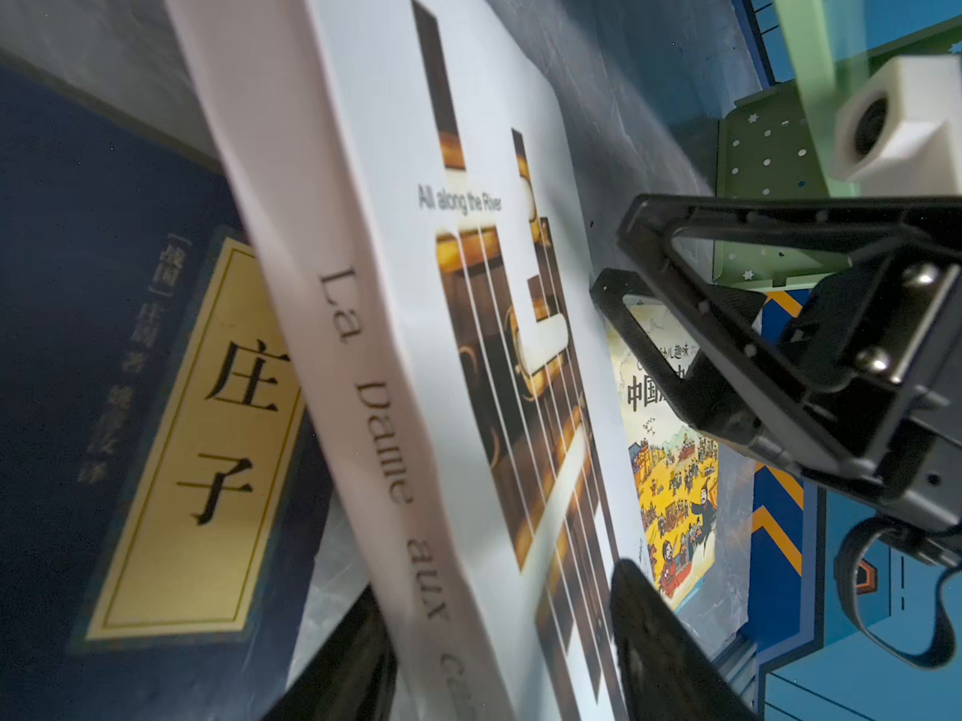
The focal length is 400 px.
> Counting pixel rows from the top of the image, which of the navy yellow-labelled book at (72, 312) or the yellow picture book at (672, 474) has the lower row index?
the navy yellow-labelled book
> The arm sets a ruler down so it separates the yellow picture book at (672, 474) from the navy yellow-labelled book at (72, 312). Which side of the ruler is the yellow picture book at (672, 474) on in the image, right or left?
right
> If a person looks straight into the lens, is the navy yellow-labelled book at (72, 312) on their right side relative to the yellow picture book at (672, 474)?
yes
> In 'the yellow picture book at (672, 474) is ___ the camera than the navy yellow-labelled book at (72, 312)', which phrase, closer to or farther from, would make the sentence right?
farther from
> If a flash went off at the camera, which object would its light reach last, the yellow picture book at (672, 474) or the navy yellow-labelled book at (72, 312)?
the yellow picture book
